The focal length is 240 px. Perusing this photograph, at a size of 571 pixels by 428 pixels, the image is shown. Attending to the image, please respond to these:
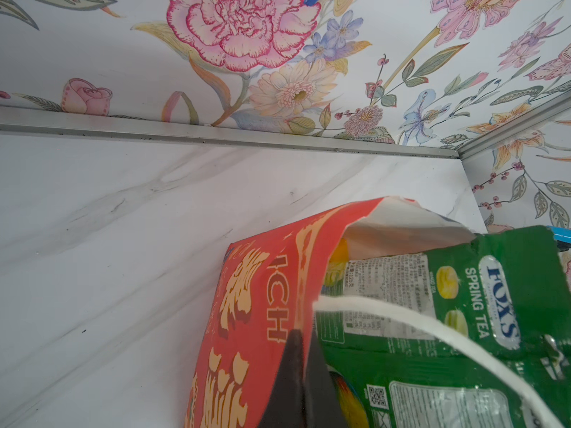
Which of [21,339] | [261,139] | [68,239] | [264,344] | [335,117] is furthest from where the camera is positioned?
[335,117]

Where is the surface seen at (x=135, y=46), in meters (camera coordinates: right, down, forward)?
(-0.161, -0.170, 0.268)

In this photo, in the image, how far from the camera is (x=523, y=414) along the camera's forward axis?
102 millimetres

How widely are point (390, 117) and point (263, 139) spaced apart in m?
0.29

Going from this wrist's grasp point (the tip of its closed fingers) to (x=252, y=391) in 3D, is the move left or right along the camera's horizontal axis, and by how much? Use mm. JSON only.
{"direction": "left", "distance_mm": 20}

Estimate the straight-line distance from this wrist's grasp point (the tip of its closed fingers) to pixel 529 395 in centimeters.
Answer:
10.7

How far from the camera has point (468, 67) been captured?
1.336 ft

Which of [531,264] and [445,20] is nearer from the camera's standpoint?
[531,264]

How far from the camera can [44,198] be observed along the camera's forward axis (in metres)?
0.28

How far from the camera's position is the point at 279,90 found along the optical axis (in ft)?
1.21

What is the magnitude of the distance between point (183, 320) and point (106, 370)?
0.08 m

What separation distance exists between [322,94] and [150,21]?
24.7 centimetres

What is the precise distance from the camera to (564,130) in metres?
0.54

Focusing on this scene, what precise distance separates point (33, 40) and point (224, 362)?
12.97 inches

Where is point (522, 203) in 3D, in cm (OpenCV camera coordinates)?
(66.6, -2.8, 62.6)

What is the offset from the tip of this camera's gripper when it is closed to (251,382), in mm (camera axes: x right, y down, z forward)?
(-21, 23, 17)

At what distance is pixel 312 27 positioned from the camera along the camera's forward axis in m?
0.29

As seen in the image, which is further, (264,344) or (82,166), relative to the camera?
(82,166)

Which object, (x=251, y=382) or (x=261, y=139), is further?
(x=261, y=139)

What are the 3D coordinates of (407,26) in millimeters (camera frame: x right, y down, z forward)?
(166, -238, 309)

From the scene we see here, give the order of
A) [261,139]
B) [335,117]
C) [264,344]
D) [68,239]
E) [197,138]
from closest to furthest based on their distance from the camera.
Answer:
[264,344] → [68,239] → [197,138] → [261,139] → [335,117]

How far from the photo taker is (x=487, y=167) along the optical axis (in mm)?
691

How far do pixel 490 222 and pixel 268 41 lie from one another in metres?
0.80

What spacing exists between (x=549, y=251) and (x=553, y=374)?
1.97 inches

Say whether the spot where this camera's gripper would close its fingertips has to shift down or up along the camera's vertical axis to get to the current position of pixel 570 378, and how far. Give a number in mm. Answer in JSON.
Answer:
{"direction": "down", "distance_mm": 17}

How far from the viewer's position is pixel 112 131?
0.33 metres

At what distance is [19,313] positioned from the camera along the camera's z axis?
9.74 inches
